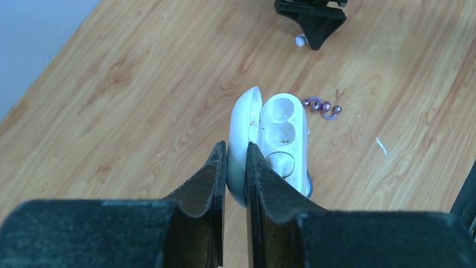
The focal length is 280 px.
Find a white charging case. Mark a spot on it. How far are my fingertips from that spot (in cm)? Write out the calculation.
Where the fingertips would meet: pixel (237, 148), depth ≈ 14.9 cm
White charging case: pixel (272, 125), depth ≈ 15.4 cm
Forward = object depth − fingertip depth = 15.4 − 14.9 = 0.5 cm
Right of the fingertips ≈ 1.9 cm
Down from the fingertips ≈ -1.2 cm
Total distance = √(forward² + right² + down²) = √(0.5² + 1.9² + (-1.2)²) = 2.3 cm
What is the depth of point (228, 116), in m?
0.455
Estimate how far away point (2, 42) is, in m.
0.460
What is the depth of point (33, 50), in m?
0.509
